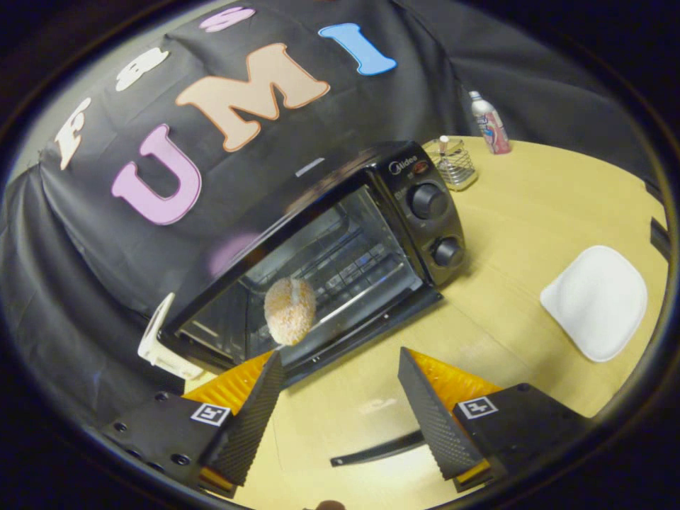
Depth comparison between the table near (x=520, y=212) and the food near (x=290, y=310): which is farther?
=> table
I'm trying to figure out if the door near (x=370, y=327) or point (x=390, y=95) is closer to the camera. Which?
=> door near (x=370, y=327)
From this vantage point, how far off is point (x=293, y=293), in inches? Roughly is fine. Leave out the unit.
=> 9
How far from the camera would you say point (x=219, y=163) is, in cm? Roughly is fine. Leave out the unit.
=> 53
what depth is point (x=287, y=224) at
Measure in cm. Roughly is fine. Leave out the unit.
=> 17
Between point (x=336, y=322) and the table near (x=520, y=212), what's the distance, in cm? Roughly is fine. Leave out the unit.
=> 33
